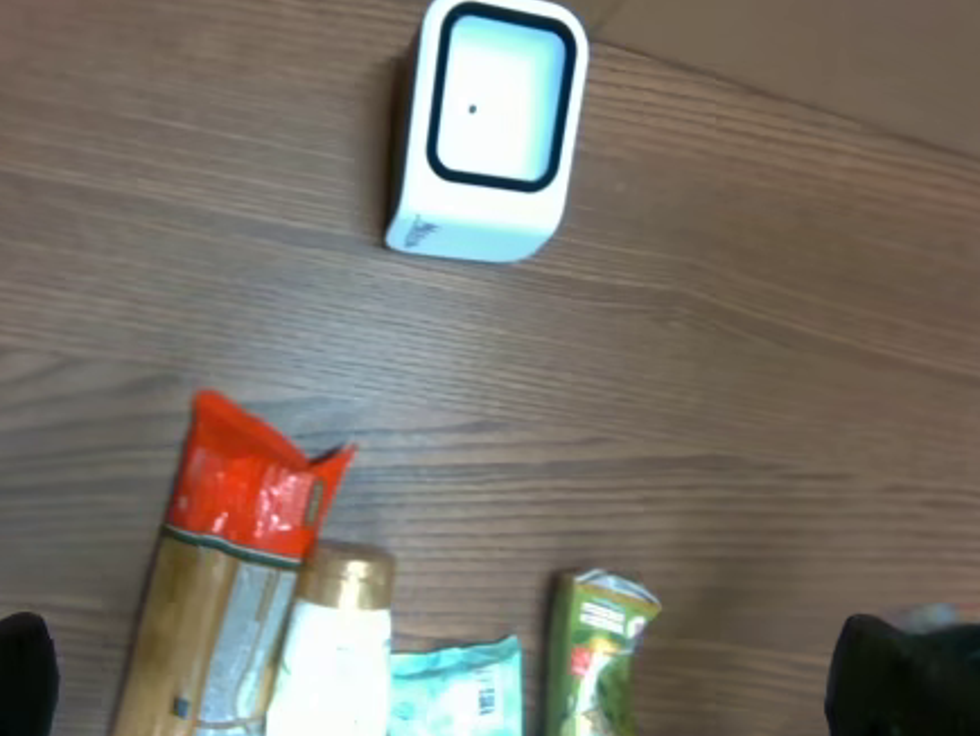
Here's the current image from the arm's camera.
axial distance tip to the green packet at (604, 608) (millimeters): 244
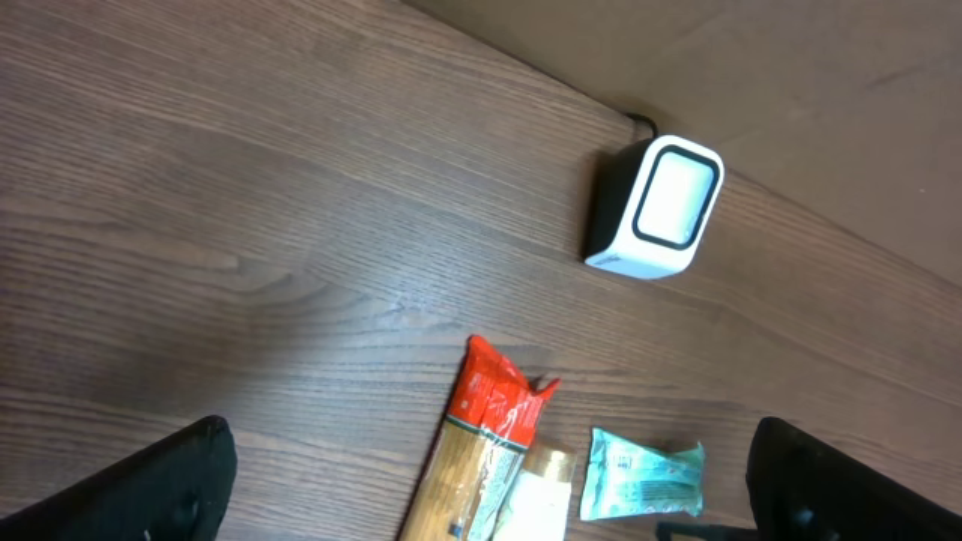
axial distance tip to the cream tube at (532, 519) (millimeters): 201
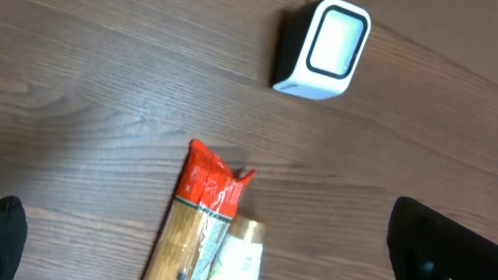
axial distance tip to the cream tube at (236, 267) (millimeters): 201
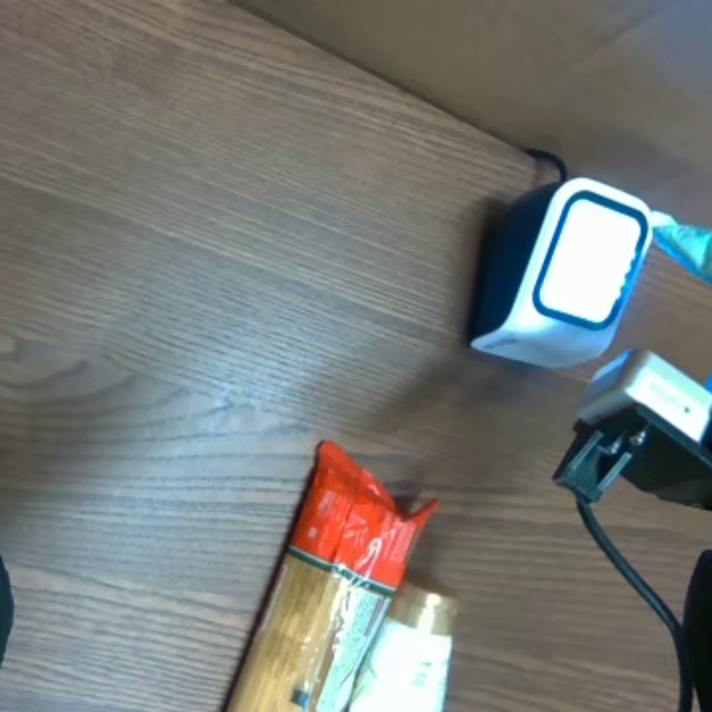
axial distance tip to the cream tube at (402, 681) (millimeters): 201
